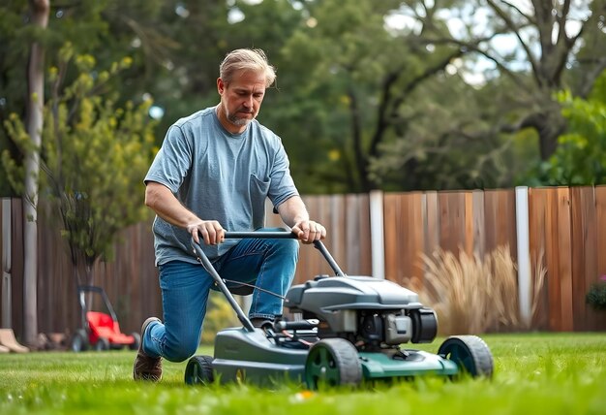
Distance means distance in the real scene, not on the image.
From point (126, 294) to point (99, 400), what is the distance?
928 centimetres

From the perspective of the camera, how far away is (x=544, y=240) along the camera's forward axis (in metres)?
11.9

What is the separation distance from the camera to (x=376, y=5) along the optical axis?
890 inches

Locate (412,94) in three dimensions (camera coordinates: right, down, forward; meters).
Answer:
(2.67, -2.74, 25.95)

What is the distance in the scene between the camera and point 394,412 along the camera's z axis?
9.64 ft

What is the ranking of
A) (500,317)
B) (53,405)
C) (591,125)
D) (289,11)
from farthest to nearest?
1. (289,11)
2. (591,125)
3. (500,317)
4. (53,405)

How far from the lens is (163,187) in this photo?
489cm

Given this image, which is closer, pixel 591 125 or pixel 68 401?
pixel 68 401

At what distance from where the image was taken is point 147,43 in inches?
692

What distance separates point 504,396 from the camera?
10.7ft

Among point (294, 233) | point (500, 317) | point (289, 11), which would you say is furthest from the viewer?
point (289, 11)

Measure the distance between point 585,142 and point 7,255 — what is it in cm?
769

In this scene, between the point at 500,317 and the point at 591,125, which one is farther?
the point at 591,125

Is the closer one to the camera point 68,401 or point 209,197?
point 68,401

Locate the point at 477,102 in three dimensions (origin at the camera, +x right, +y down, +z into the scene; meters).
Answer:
(3.95, -2.37, 24.11)

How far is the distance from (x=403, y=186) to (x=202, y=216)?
22.9 meters

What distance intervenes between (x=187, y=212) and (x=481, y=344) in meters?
1.44

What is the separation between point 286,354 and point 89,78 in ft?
28.6

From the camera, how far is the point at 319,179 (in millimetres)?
30125

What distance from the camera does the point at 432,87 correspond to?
82.2 ft

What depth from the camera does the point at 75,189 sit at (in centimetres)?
1162

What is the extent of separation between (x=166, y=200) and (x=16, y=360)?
4114mm

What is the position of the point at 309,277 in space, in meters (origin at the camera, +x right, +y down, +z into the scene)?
(0.07, 0.82, 12.41)
